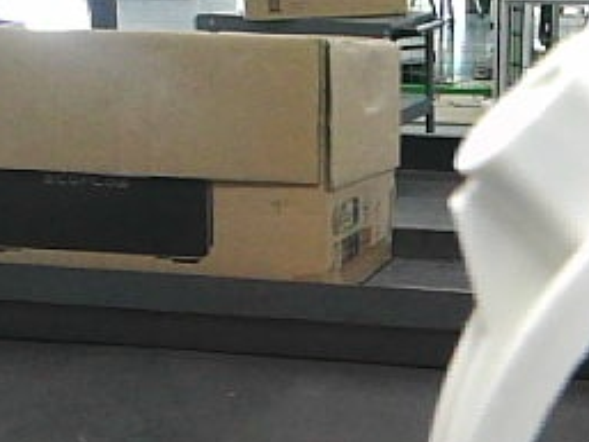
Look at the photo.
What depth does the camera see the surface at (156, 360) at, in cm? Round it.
Approx. 104 cm.

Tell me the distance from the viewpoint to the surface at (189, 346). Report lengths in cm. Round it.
Approx. 106 cm.

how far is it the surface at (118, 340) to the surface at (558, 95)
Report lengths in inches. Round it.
Approx. 40 in.

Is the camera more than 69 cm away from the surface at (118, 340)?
Yes.

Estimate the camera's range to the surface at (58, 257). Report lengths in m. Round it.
Approx. 1.09 m.

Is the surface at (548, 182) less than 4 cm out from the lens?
No.

